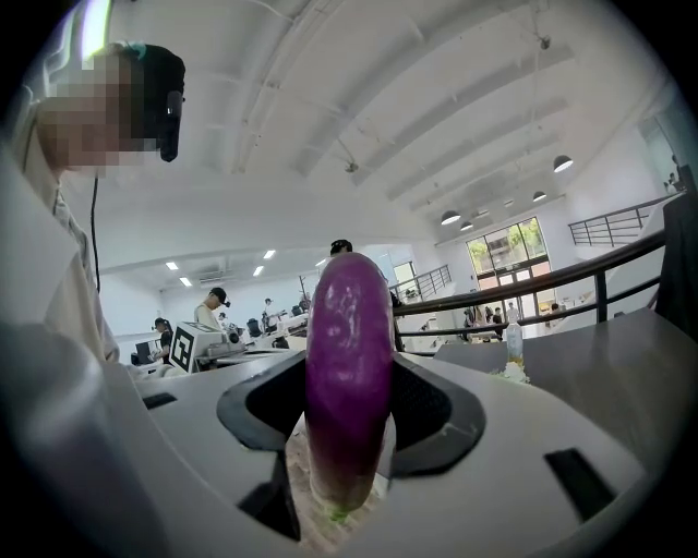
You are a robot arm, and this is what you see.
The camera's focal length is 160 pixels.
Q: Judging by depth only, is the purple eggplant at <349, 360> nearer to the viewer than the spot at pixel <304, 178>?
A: Yes
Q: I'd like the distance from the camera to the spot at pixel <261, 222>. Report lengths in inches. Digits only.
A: 87.9
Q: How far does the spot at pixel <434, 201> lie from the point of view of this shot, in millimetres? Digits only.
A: 4714
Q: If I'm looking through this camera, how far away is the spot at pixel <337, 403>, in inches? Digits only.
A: 3.0
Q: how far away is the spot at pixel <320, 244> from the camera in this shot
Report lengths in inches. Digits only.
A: 111.8
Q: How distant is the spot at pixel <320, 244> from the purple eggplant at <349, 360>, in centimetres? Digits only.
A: 286.3
